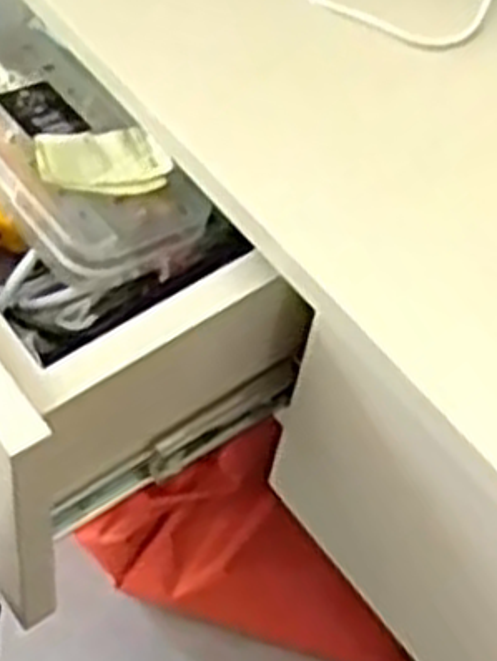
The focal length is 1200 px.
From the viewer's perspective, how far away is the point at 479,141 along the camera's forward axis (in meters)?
0.527

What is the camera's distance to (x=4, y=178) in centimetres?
57.0

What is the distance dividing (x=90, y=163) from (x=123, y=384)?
120mm

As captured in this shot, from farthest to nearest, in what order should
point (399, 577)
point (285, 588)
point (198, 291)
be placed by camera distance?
point (285, 588) → point (399, 577) → point (198, 291)

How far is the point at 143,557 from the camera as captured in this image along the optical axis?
0.797m

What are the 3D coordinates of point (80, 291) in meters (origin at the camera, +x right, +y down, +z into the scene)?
(-0.079, -0.018, 0.562)

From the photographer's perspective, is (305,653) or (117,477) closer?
(117,477)

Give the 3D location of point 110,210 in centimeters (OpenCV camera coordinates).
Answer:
(-6.4, -5.6, 55.5)

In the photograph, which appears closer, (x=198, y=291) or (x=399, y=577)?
(x=198, y=291)

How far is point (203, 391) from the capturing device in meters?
0.579

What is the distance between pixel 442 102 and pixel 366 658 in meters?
0.406

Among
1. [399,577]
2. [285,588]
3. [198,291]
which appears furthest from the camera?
[285,588]

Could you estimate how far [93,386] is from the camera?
495 mm

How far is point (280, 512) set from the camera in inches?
30.27

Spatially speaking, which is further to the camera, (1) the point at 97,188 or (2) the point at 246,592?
(2) the point at 246,592

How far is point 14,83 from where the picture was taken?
0.603 m

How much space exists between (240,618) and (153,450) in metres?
0.255

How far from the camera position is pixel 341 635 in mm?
798

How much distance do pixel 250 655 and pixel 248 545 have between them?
0.259 ft

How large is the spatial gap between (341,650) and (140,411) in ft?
1.040

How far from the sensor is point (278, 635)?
80.3cm

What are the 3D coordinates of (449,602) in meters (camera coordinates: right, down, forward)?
(0.088, 0.119, 0.561)
